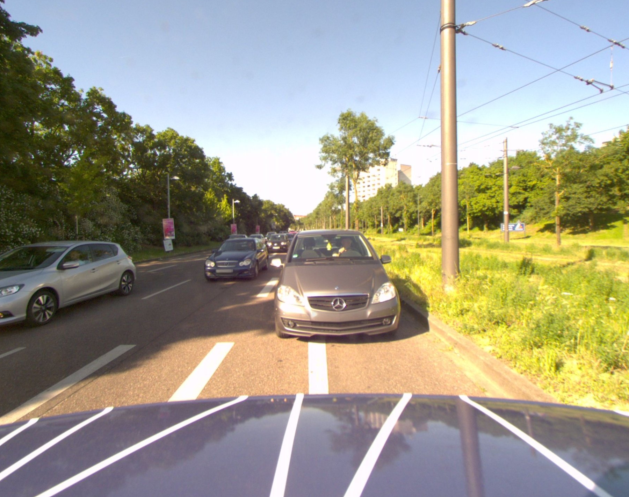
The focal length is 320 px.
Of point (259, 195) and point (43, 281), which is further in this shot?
point (259, 195)

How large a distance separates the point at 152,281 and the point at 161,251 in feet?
51.5

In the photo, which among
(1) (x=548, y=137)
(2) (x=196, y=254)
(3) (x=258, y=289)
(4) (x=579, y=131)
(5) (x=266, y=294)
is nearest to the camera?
(5) (x=266, y=294)

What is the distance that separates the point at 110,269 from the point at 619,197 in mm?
45411

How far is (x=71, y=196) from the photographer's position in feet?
58.0

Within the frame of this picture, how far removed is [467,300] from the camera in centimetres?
593

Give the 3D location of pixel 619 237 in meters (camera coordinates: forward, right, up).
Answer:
(32.59, 29.62, 1.12)

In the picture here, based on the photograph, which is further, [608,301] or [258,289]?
[258,289]

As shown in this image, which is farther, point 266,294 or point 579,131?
point 579,131

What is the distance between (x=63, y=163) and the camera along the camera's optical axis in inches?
756

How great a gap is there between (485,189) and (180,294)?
175 feet

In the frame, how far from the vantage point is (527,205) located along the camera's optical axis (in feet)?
157

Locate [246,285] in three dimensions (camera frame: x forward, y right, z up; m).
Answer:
(10.33, -2.26, -1.18)

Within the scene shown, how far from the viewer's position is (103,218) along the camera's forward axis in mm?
22046

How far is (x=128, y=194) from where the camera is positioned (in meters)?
26.1

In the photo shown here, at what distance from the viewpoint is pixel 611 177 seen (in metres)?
32.8

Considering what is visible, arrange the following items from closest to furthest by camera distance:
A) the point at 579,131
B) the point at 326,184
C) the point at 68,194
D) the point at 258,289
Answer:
the point at 258,289 < the point at 68,194 < the point at 579,131 < the point at 326,184

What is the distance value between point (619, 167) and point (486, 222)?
20290mm

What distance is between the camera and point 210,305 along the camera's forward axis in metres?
7.50

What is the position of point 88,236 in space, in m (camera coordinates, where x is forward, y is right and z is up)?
(18.82, -13.96, 0.72)

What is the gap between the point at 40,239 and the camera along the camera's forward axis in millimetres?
16049

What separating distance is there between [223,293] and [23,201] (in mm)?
15792

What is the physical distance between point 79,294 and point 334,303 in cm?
575
